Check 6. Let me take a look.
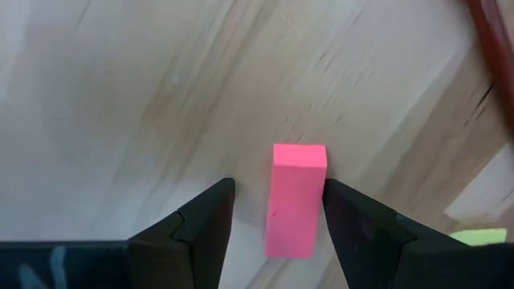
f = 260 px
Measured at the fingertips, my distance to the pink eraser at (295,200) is 1.0 cm.
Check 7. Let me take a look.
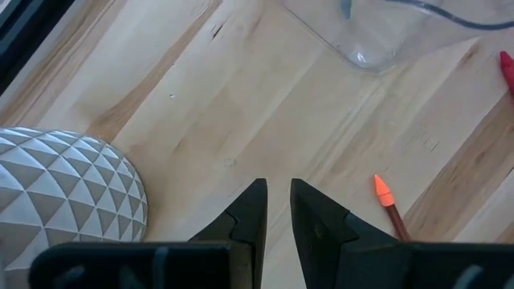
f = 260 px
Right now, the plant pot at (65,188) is 10.5 cm from the gripper tips.
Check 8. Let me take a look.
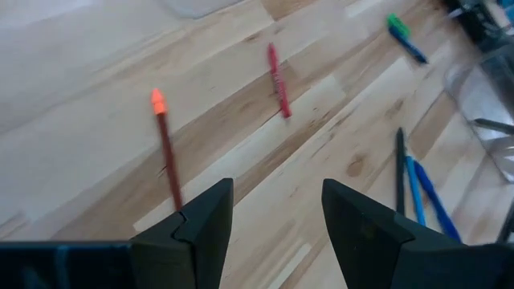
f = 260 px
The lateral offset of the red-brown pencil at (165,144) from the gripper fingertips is 9.3 cm left.
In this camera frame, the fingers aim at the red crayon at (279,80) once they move up.
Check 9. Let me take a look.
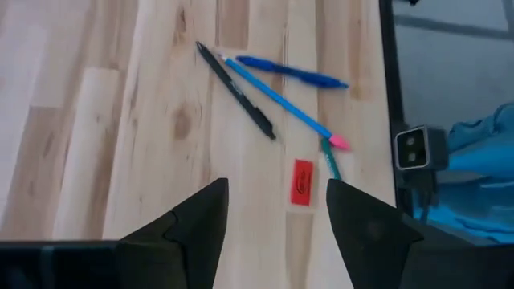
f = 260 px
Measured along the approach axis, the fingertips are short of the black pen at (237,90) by 20.4 cm.
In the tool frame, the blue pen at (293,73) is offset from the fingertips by 3.1 cm right, 3.2 cm up and 22.8 cm forward.
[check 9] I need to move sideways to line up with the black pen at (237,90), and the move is 3.5 cm left.
